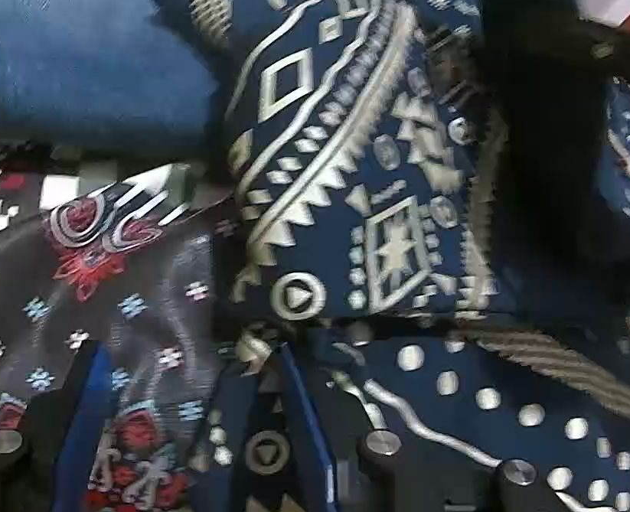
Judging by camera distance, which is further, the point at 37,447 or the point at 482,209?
the point at 482,209

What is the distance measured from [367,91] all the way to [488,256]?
6.8 centimetres

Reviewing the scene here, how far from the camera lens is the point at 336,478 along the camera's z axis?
7.7 cm

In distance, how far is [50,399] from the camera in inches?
3.06

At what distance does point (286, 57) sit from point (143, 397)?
111 mm

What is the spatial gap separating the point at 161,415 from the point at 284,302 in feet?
0.14

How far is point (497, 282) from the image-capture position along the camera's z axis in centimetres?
15.3

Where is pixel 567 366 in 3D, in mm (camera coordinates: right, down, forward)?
(96, 40, 154)

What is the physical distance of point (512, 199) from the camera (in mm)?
165

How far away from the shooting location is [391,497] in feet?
0.23

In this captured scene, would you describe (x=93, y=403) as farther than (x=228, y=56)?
No

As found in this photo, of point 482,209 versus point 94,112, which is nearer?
point 94,112

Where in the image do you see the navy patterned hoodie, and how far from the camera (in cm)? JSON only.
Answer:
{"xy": [358, 171], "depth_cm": 13.6}

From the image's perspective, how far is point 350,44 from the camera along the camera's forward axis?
0.496 ft

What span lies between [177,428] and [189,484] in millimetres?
15

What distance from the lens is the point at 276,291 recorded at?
12.0cm

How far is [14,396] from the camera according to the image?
0.10m

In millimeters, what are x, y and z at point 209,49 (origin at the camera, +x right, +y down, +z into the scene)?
(-36, -75, 156)
